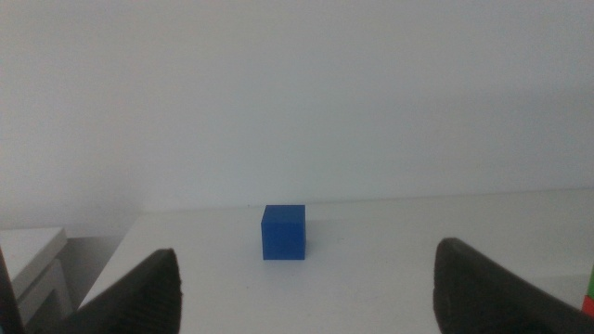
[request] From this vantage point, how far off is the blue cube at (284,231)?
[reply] 50.1 cm
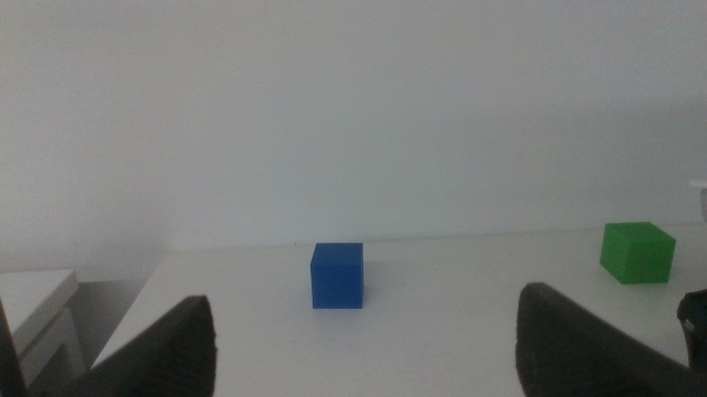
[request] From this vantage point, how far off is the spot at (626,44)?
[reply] 60.1 cm
